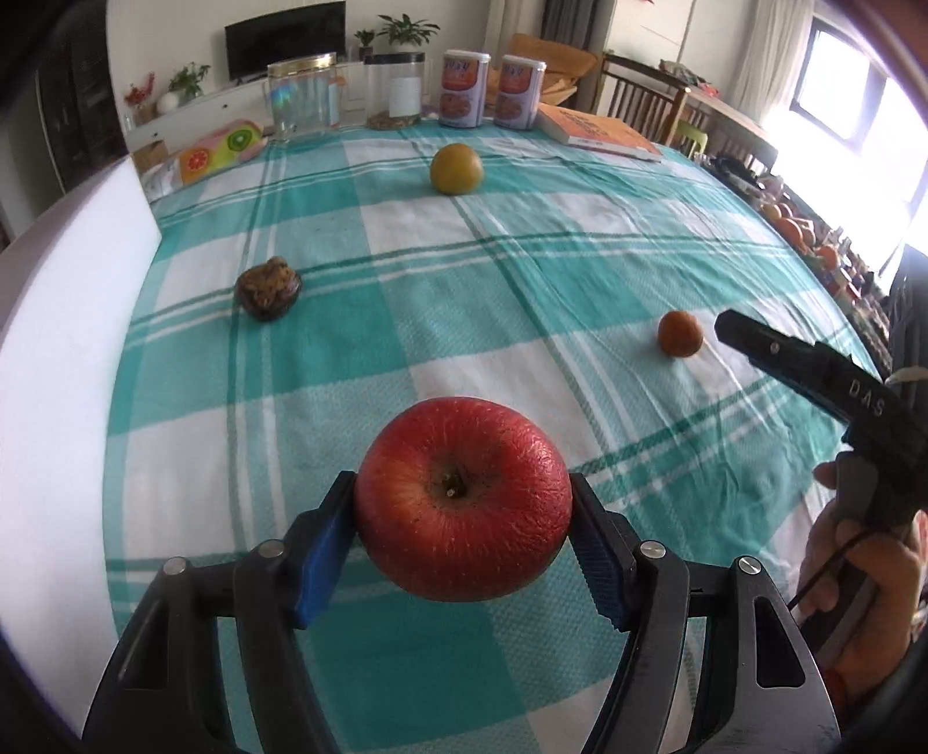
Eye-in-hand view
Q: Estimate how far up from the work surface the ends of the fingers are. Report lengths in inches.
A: Approx. 0.9 inches.
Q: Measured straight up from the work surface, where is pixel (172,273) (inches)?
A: Approx. 0.0 inches.
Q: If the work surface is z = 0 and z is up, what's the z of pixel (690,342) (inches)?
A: Approx. 0.7 inches.
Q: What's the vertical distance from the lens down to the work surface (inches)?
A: Approx. 6.0 inches.
